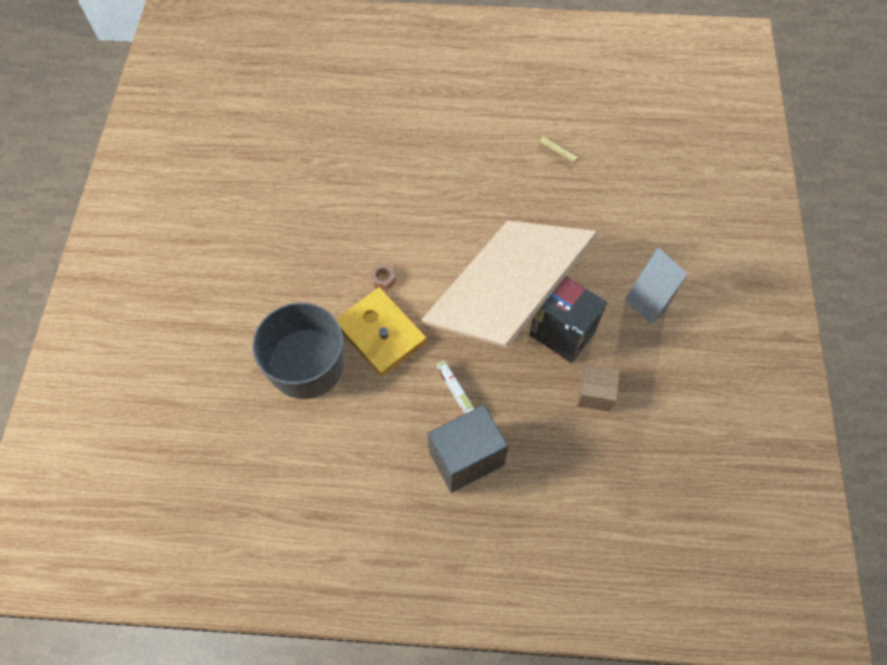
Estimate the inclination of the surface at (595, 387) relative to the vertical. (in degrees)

90

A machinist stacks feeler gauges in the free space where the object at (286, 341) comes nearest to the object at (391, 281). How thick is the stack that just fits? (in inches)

3

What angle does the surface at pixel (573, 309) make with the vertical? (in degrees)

90

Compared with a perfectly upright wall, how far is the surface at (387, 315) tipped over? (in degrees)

90

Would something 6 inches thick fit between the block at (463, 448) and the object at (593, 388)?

no

